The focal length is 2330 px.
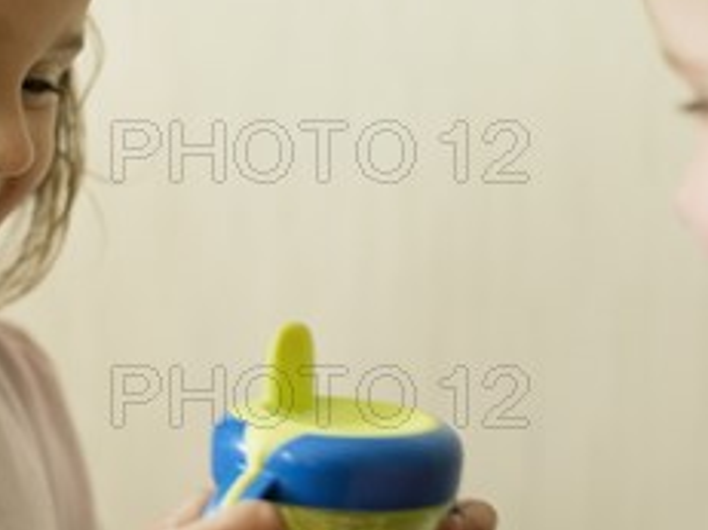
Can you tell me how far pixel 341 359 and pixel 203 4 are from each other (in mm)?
203

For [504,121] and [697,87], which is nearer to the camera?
[697,87]

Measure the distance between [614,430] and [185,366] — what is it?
9.2 inches

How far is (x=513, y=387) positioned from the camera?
4.02ft

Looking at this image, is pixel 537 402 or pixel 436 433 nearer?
pixel 436 433

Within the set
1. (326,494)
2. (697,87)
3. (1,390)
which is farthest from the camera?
(1,390)

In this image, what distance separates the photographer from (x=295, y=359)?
0.84 metres

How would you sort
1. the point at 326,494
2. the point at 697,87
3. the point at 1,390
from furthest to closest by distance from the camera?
1. the point at 1,390
2. the point at 326,494
3. the point at 697,87

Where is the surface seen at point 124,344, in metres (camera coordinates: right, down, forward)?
(-0.13, 0.04, 1.28)

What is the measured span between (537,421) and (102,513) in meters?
0.25

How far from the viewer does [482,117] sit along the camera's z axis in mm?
1212

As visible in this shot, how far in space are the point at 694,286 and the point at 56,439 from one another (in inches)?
13.4

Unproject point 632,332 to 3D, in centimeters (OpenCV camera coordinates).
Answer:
(15, 4, 122)

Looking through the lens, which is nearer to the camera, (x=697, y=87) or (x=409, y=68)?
(x=697, y=87)

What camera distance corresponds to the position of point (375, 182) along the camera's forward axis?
123cm

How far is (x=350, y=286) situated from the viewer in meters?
1.24

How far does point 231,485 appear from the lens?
816mm

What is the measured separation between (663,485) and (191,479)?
0.26 metres

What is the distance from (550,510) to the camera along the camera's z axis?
1.23m

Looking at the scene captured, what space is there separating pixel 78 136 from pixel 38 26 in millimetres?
196

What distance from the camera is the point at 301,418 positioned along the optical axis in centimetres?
82

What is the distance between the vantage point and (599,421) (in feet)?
4.02

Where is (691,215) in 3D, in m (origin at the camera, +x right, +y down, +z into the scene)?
(0.10, -0.01, 0.69)
